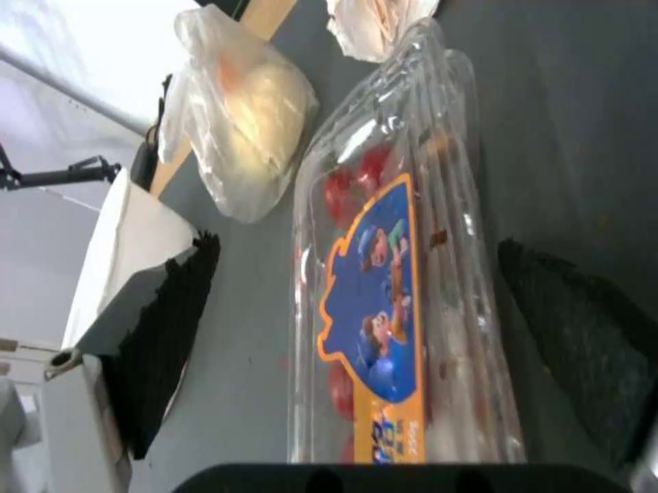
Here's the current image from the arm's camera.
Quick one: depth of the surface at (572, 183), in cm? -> 12.4
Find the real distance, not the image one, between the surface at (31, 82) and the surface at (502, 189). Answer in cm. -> 102.3
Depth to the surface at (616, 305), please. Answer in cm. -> 8.0
